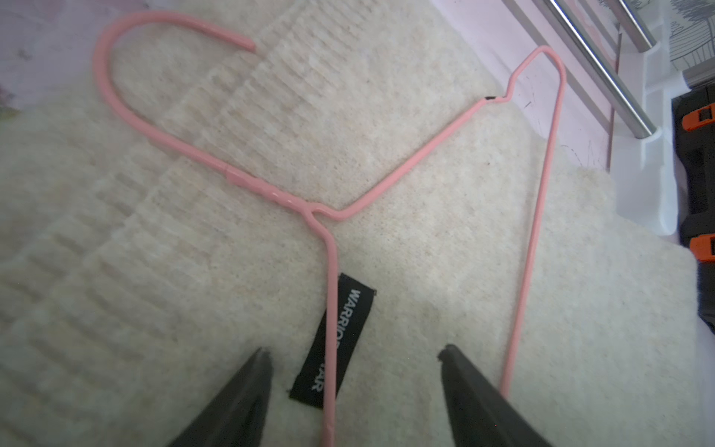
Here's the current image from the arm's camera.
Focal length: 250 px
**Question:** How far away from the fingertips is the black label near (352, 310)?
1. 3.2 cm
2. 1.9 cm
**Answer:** 2.

